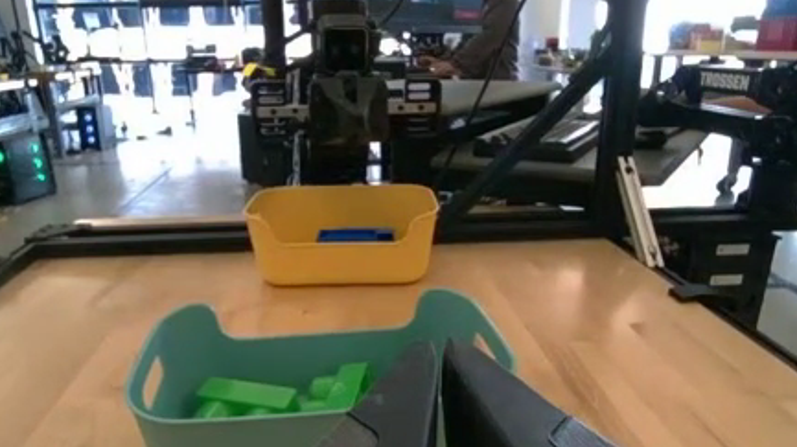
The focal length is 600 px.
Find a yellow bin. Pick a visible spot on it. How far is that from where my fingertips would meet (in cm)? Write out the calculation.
Where the fingertips would meet: pixel (437, 377), depth ≈ 11.0 cm
Yellow bin: pixel (339, 265), depth ≈ 62.0 cm
Forward = object depth − fingertip depth = 62.0 − 11.0 = 51.0 cm
Right of the fingertips ≈ -5.5 cm
Down from the fingertips ≈ -2.6 cm
Distance = √(forward² + right² + down²) = √(51.0² + (-5.5)² + (-2.6)²) = 51.4 cm
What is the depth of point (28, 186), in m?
4.072
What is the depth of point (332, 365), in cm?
40.9
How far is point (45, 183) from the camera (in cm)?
416.1
